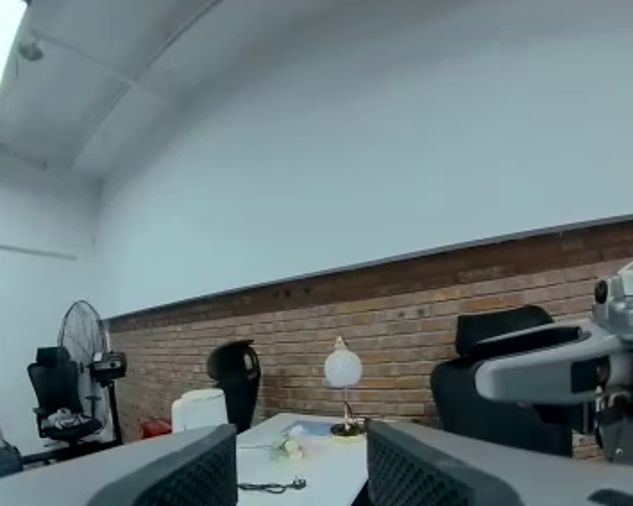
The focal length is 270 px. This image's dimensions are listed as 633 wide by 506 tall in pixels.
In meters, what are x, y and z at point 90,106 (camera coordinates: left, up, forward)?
(2.051, 1.450, 1.948)

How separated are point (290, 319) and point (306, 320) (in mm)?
98

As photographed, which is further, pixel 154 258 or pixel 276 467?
pixel 154 258

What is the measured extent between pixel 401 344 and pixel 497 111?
1.071m

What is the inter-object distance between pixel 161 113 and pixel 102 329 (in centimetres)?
230.7

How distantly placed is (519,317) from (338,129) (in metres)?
1.127

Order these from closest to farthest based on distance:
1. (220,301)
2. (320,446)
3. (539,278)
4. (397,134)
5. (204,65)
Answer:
(320,446) < (539,278) < (397,134) < (220,301) < (204,65)

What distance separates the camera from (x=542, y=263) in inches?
35.89

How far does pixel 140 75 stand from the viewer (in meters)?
1.752

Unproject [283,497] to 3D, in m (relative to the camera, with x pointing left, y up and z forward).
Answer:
(0.079, -0.616, 0.513)

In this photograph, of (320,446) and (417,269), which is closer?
(320,446)

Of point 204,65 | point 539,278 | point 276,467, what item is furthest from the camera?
point 204,65

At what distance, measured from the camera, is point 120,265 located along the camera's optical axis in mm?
2180

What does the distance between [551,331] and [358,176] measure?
110.2 centimetres

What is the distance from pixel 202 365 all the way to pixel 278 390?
64.4cm

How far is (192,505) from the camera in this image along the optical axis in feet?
0.172

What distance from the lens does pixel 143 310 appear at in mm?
1897

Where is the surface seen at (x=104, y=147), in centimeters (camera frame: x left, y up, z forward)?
(218.7, 118.8, 235.2)

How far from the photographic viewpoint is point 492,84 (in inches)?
39.57

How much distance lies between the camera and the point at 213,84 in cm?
196.4

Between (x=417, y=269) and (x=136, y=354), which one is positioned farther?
(x=136, y=354)

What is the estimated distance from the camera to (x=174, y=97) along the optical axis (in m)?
2.015

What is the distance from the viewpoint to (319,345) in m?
1.276
